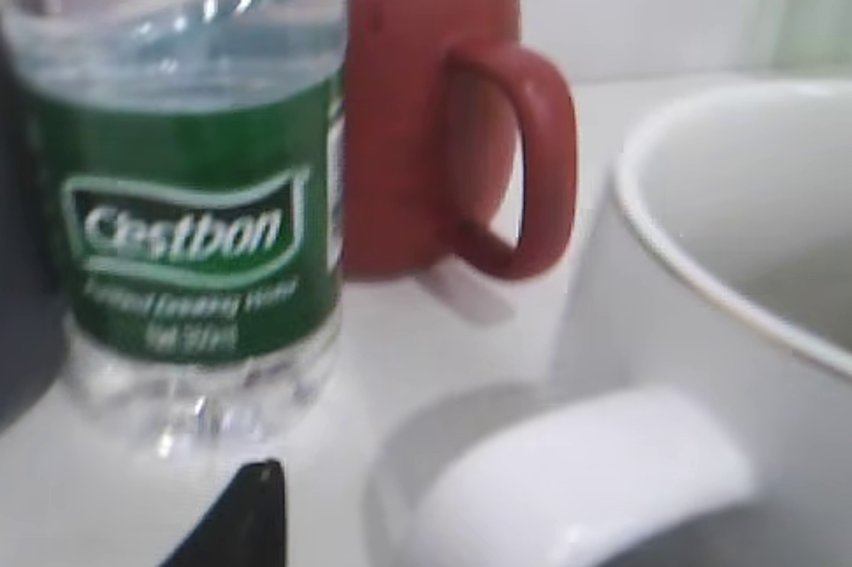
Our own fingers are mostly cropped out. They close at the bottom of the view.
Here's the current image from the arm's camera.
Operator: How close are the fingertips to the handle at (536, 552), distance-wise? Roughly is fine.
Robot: About 4 centimetres.
